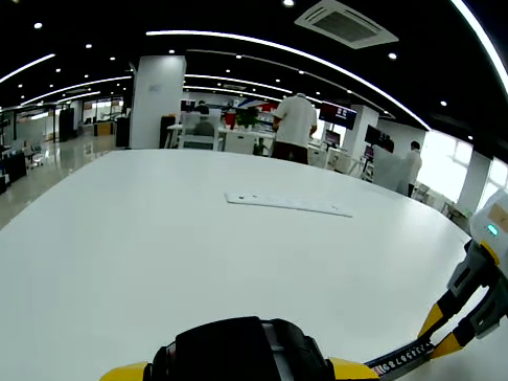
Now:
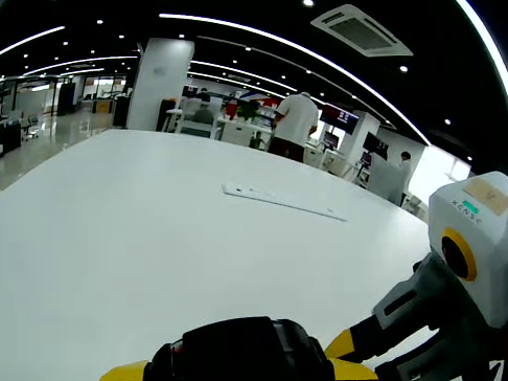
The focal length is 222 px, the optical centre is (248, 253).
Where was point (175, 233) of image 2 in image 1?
[182, 245]
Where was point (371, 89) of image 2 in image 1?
[365, 81]
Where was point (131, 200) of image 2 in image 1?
[137, 217]
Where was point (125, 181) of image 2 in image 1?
[131, 200]
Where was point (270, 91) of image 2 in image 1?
[266, 96]
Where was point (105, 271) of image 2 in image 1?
[116, 287]
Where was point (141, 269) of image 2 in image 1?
[151, 282]
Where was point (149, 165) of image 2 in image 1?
[154, 182]
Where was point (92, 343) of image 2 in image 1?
[107, 355]
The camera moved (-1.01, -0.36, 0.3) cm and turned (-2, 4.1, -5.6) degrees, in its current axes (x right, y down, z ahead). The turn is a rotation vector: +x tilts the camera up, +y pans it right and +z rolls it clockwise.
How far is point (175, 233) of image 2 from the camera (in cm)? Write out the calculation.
In image 1: (182, 245)
Lens distortion: small
Without the rotation = (182, 245) rotated by (2, -4.1, 5.6) degrees = (166, 230)
Parallax in x = 166 − 175 = -9 px, too small to triangulate
Estimated depth ≈ 24.3 cm
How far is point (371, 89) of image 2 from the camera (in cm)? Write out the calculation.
In image 1: (365, 81)
Lens distortion: too large to triangulate
Estimated depth ≈ 333.1 cm
